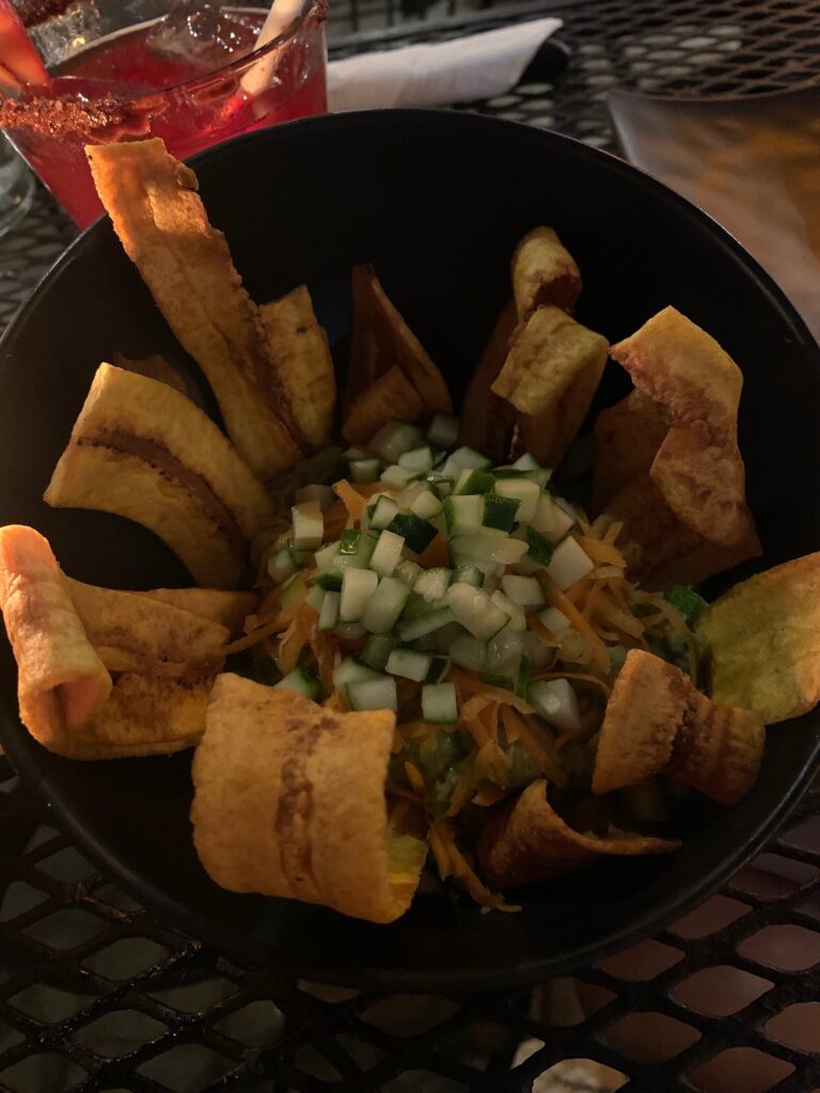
additional distance the fried plantain chip at (198, 297) beyond the plantain chip at (301, 803) (centimetres)	6.7
the white napkin range from camera (centimetres)	46.0
distance the white napkin at (438, 69) to the plantain chip at (301, 803) (centimetres)	31.3
distance camera to point (85, 76) (centimetres)	38.2
point (542, 634) distance to camera (centimetres)	30.9
point (515, 42) depth from viewpoint (centimetres)	46.7
